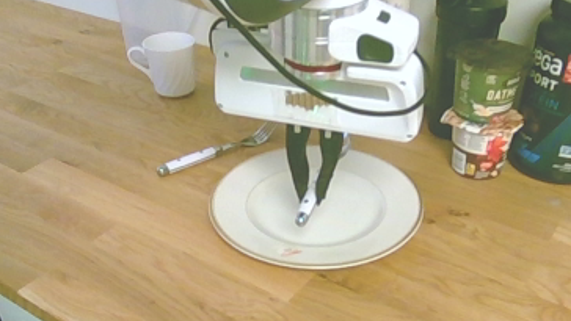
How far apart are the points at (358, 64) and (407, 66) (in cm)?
4.1
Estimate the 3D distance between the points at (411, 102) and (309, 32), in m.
0.108
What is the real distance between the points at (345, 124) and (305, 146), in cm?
5.6
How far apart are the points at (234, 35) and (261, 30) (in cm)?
2.5
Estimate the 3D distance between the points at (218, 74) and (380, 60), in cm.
16.1
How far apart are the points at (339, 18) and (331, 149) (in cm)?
14.2
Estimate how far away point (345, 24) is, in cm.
49.7
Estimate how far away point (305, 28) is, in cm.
50.2
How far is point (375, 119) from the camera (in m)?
0.564
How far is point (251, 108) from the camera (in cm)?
59.8
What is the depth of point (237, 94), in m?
0.592
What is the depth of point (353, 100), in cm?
55.9
